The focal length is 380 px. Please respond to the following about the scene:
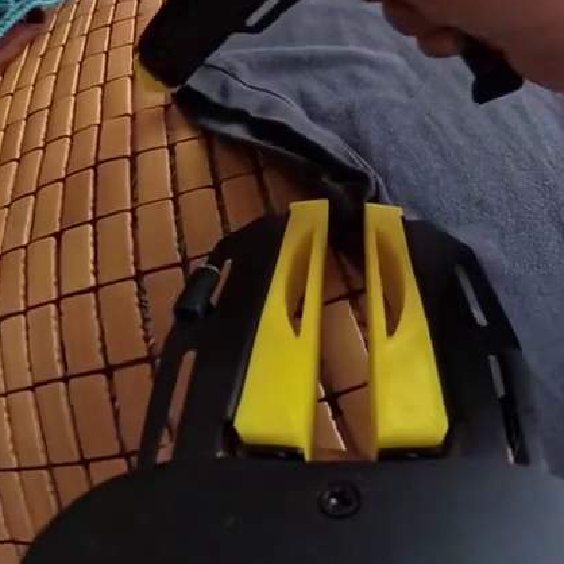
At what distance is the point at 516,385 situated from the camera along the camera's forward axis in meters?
0.066

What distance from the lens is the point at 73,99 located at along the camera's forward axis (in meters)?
0.238

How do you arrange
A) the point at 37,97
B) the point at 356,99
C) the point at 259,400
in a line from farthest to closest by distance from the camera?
the point at 37,97 → the point at 356,99 → the point at 259,400

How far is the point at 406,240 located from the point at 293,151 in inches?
4.50

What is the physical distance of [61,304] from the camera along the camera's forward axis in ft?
0.602

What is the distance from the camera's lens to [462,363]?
7.1 cm

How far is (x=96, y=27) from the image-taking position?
26.6cm

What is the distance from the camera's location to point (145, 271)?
185 mm

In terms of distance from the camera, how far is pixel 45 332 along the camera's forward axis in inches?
7.10

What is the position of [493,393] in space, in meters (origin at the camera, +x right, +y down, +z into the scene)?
(0.039, 0.023, 0.065)

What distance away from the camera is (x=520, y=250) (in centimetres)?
16.4

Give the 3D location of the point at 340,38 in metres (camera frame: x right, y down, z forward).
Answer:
(0.036, -0.166, 0.223)

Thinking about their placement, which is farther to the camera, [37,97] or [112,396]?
[37,97]

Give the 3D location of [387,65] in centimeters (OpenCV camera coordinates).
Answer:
(6.6, -14.0, 21.2)

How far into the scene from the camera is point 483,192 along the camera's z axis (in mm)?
176

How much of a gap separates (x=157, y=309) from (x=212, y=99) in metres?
0.121

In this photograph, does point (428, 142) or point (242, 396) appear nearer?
point (242, 396)

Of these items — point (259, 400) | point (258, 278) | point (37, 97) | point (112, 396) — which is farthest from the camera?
point (37, 97)

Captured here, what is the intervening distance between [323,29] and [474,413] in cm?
26.2

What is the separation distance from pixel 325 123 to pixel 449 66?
10.3 cm

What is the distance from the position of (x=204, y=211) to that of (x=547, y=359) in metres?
0.182

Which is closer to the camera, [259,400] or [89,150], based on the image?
[259,400]
